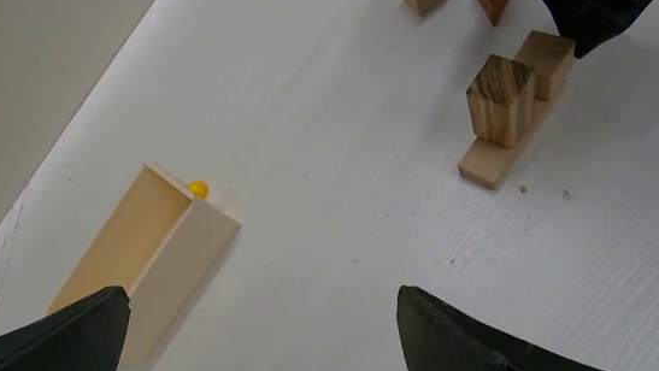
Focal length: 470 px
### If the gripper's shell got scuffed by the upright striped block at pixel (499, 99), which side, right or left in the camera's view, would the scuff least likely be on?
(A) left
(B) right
A

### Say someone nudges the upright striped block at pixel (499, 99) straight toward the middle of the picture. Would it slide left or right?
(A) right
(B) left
B

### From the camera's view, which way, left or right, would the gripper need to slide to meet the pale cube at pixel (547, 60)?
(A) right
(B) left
A

